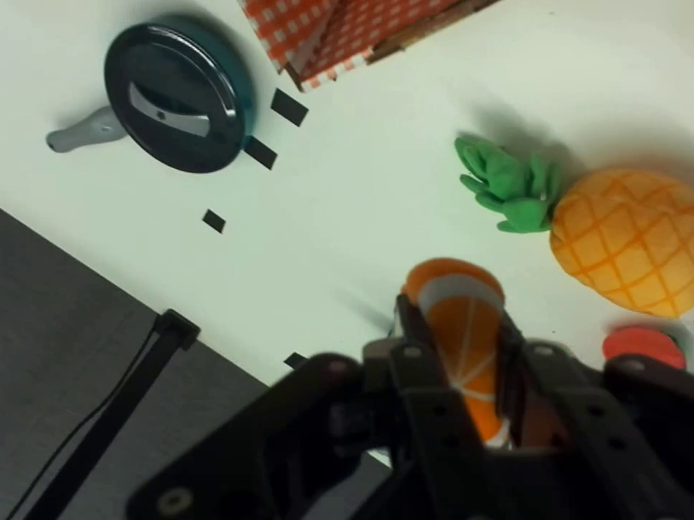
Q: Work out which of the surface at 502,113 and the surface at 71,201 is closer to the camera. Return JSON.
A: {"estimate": "surface at 502,113"}
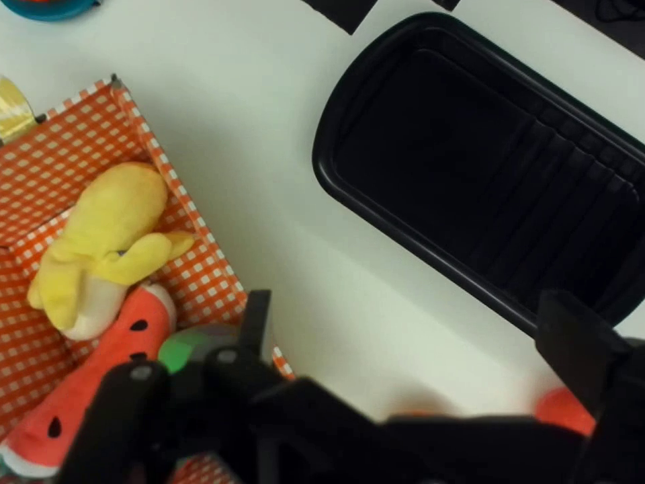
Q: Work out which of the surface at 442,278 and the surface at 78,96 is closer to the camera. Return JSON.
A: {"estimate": "surface at 78,96"}
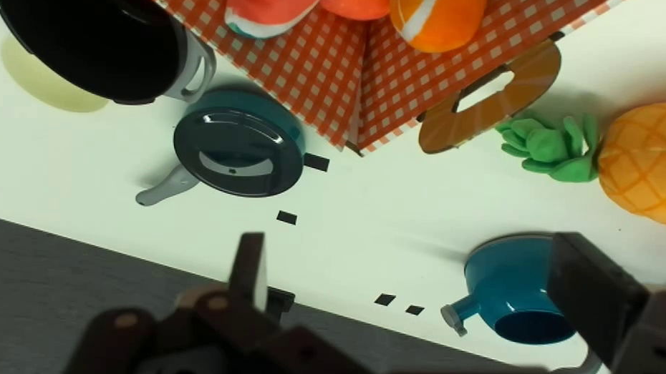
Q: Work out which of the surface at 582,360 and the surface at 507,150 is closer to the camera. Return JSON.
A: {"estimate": "surface at 507,150"}
